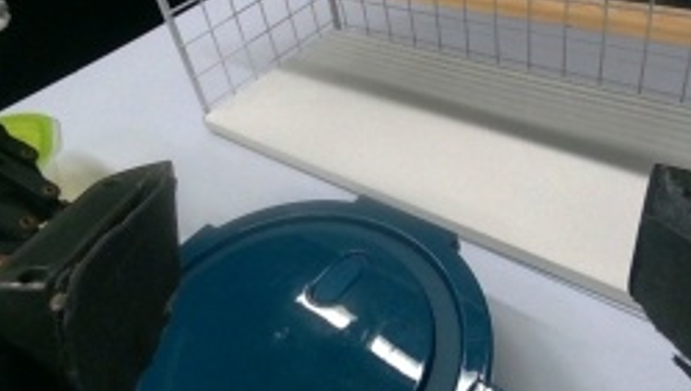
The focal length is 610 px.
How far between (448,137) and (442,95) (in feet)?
0.16

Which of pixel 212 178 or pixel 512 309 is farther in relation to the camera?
pixel 212 178

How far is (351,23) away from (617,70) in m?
0.24

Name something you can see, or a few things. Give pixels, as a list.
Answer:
- bowl (26, 134)

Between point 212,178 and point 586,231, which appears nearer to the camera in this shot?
point 586,231

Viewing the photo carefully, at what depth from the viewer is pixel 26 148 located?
27.7 centimetres

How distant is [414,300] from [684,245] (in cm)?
14.2

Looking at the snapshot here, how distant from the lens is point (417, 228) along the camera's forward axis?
24.7cm

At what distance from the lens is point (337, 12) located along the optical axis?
53.4 centimetres

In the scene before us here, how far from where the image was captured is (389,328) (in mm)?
212

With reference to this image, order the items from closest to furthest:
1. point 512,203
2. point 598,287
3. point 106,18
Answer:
point 598,287 → point 512,203 → point 106,18

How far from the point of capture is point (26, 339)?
0.210 feet

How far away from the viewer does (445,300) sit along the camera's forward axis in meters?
0.22

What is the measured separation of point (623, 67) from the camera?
1.368ft

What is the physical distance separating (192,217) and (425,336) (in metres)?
0.22

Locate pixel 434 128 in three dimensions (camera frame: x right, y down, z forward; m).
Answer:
(0.057, -0.043, 0.388)

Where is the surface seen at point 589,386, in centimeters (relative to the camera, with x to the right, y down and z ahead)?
(10.2, 8.0, 25.4)

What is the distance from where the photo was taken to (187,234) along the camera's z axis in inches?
14.91
